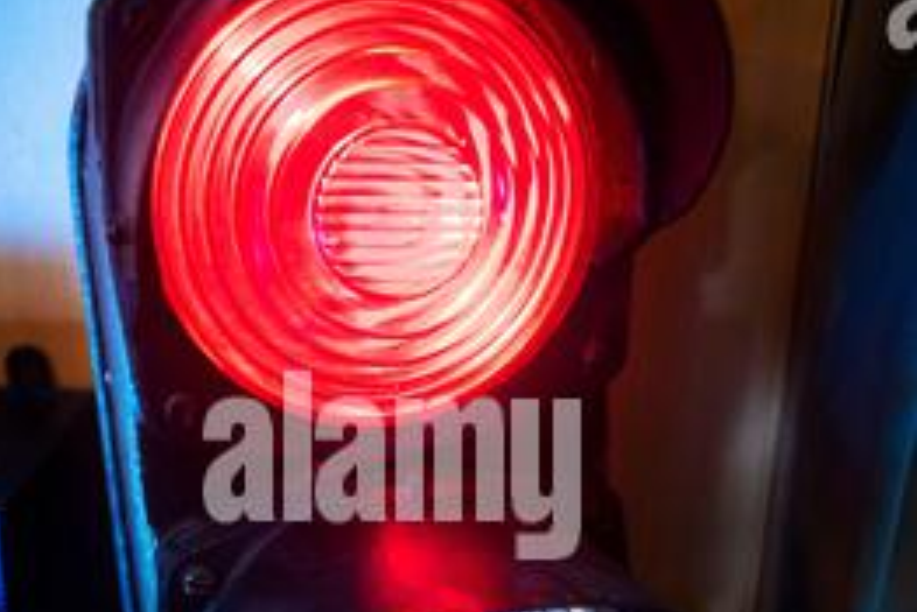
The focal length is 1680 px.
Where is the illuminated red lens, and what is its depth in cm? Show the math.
Pixel: (386, 176)
Opposite edges: (197, 344), (568, 15)
Apparent size = sqrt((568 - 197)^2 + (344 - 15)^2) = 496 px
Physical size: about 17.0 cm
Depth = focal length * physical size / apparent size = 1680 * 17.0 / 496 = 57.6 cm
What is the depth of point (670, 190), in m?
0.588
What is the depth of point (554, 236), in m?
0.592
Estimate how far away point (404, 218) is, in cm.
59.1
